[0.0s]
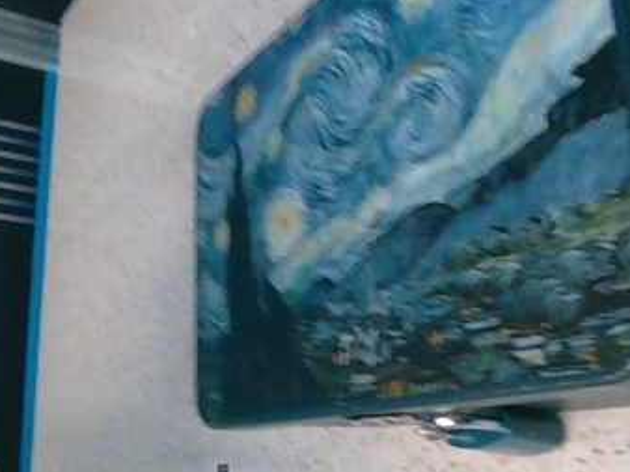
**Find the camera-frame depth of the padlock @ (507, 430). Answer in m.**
0.21m

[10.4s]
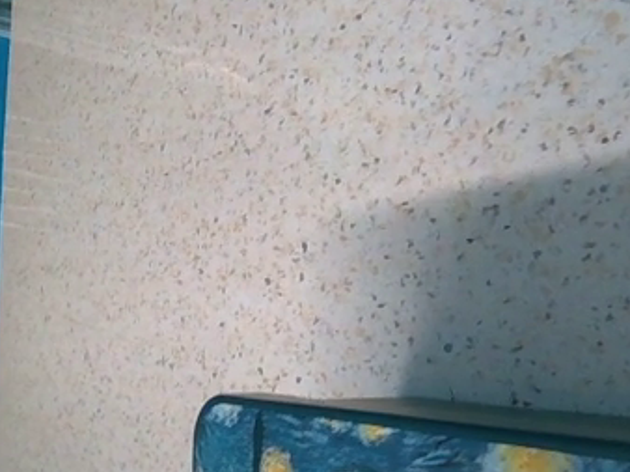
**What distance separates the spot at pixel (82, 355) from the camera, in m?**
0.45m

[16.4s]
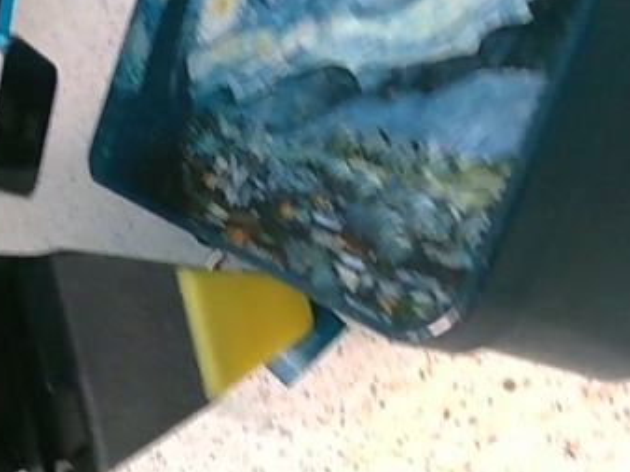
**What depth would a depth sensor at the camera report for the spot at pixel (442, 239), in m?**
0.13m

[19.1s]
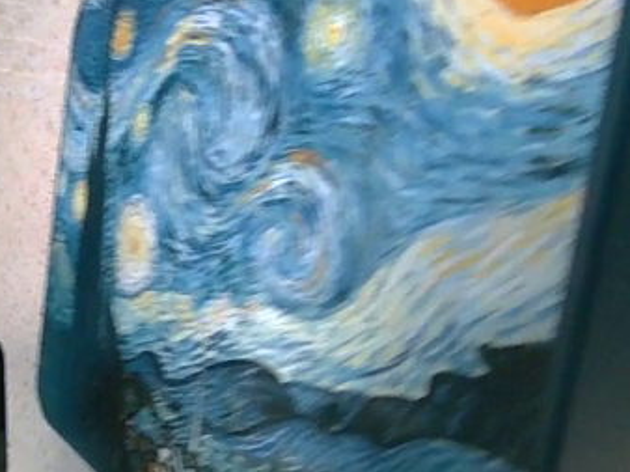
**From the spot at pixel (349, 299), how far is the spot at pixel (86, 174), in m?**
0.11m

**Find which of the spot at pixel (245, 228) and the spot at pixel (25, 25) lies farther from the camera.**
The spot at pixel (25, 25)

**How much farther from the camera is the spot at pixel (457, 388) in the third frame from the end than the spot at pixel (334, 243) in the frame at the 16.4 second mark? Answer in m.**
0.08m

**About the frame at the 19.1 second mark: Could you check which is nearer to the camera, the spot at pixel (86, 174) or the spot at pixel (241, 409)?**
The spot at pixel (241, 409)

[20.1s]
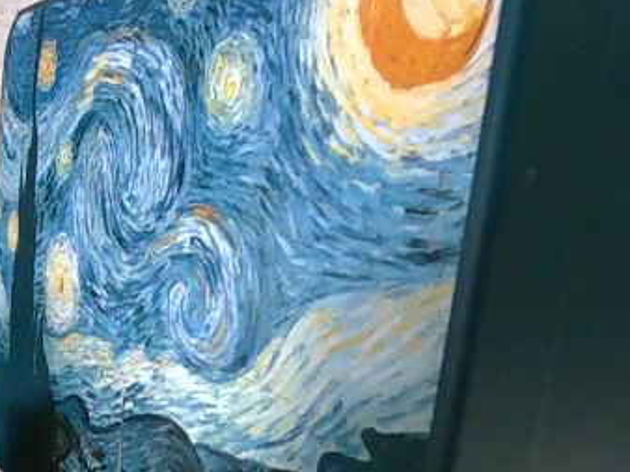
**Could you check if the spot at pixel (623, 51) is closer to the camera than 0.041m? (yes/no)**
No

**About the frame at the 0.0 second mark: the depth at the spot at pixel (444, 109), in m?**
0.18m

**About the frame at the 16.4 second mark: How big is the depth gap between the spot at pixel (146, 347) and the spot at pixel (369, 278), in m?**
0.04m

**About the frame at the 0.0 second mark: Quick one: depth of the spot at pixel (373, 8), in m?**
0.21m

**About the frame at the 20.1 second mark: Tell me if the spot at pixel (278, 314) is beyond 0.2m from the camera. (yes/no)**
No

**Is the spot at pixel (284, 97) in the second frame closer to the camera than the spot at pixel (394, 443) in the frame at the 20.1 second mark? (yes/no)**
No

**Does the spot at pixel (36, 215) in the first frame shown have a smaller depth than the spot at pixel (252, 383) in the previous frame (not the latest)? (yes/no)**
No

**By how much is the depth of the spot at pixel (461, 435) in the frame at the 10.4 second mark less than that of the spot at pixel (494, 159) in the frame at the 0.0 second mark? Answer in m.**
0.04m

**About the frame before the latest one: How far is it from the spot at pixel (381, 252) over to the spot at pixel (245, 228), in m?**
0.03m

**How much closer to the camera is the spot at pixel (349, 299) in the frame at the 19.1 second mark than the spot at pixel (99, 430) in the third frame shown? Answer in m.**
0.07m

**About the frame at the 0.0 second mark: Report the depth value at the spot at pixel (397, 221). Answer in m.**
0.19m

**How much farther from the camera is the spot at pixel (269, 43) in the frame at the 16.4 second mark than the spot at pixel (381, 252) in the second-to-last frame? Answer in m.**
0.08m

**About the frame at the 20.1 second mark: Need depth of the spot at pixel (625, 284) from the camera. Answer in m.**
0.09m

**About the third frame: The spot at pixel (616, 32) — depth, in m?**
0.12m

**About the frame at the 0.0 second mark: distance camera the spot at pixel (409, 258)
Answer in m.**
0.18m

